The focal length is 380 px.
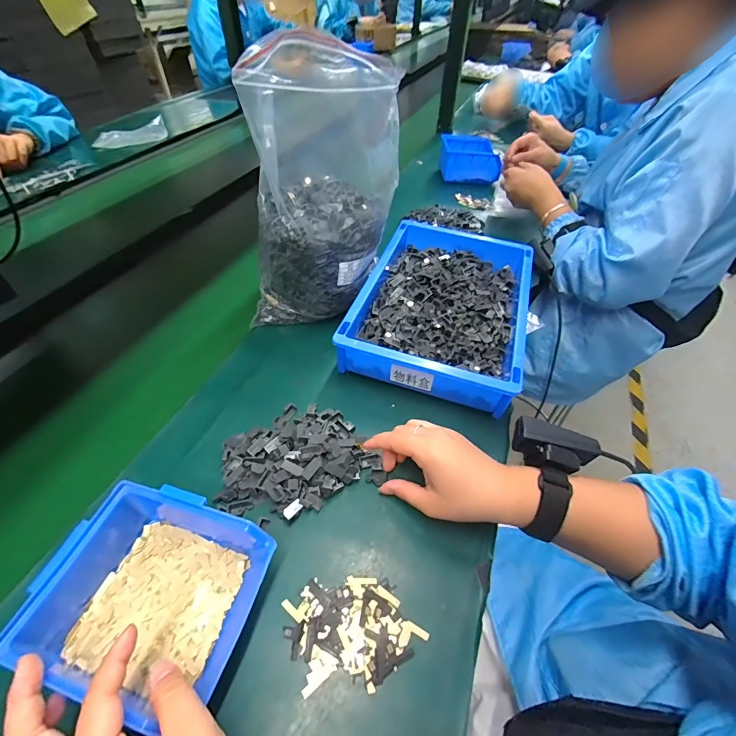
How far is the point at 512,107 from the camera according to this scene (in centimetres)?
125.6

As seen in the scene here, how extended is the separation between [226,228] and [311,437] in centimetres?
57.2

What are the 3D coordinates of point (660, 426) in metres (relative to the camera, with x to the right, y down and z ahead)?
(1.057, 0.212, 1.369)

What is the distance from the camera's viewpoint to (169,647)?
0.891 ft

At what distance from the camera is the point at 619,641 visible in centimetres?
35.5

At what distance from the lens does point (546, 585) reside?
45.4cm

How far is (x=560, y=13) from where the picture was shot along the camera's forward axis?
58.4cm

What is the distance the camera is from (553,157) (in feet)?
2.553

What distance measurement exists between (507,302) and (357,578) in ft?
1.318

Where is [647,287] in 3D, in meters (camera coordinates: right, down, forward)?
(0.412, -0.119, 0.559)

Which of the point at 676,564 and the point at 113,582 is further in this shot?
the point at 113,582

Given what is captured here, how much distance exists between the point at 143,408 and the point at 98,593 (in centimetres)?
24.1

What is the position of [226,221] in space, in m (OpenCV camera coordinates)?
(-0.288, -0.298, 0.768)

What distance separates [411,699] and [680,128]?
68.7cm

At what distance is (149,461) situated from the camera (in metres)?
0.382

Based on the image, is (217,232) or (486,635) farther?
(217,232)

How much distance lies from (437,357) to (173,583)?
0.342m

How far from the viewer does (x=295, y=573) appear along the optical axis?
0.325 metres

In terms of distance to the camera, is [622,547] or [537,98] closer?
[622,547]

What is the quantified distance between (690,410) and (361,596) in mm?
1631

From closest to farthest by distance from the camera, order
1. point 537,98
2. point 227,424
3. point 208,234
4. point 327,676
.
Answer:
point 327,676, point 227,424, point 208,234, point 537,98

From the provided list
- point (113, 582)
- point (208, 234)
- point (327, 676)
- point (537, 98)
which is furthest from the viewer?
point (537, 98)

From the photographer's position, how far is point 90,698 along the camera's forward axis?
20.3cm
